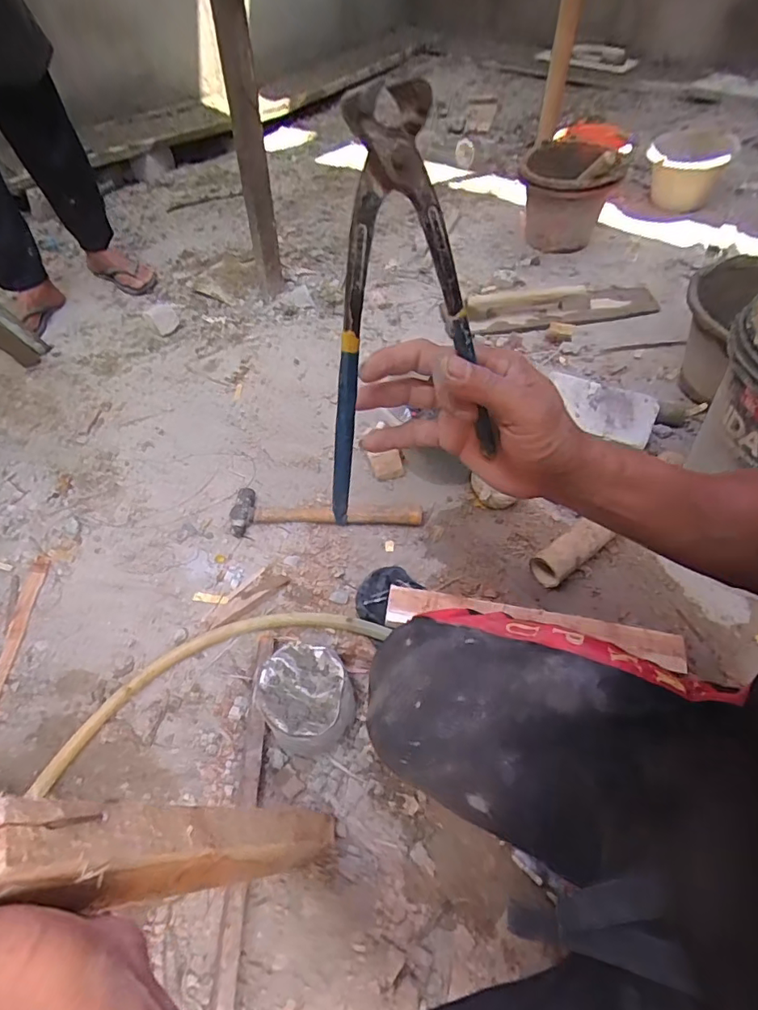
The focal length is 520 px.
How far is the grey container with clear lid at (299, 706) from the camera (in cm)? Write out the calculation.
Edges: (305, 643), (305, 757)
Actual size parallel to the image plane ≈ 14.9 cm
Size in pixels = 757 − 643 = 114 px
Distance from the camera = focal length × actual size ÷ size in pixels = 520 × 14.9 ÷ 114 = 68.0 cm
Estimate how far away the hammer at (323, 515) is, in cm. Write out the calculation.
Edges: (229, 523), (422, 510)
Actual size parallel to the image plane ≈ 34.4 cm
Size in pixels = √((422 − 229)² + (523 − 510)²) = 193 px
Distance from the camera = focal length × actual size ÷ size in pixels = 520 × 34.4 ÷ 193 = 92.7 cm
